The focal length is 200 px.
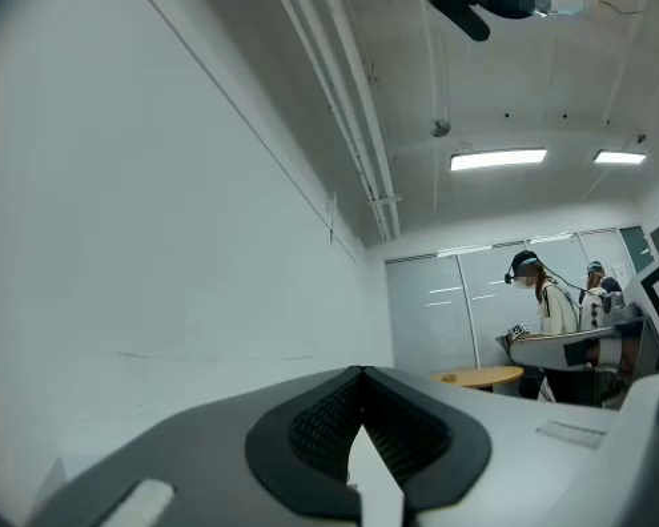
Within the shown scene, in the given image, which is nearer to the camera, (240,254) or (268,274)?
(240,254)

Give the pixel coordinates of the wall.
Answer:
(129, 201)

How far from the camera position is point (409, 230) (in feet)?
9.173

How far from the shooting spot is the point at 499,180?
2.427 meters

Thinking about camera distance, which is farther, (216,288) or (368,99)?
(368,99)

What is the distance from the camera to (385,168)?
5.656 ft

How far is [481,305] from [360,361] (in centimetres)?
171.7

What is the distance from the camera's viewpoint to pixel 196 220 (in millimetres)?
637

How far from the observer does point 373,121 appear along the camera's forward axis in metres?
1.324

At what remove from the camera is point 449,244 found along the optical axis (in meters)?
2.500

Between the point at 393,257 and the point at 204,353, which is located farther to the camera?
the point at 393,257

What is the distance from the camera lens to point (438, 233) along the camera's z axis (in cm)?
261.2

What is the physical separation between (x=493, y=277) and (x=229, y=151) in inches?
117.99

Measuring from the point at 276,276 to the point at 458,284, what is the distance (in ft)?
7.788

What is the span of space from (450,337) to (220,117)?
9.538ft

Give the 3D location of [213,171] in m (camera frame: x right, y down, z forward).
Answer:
(-0.452, -0.356, 0.711)

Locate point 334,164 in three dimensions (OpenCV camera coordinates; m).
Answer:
(0.041, -1.137, 2.200)

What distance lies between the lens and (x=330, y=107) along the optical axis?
1266 millimetres
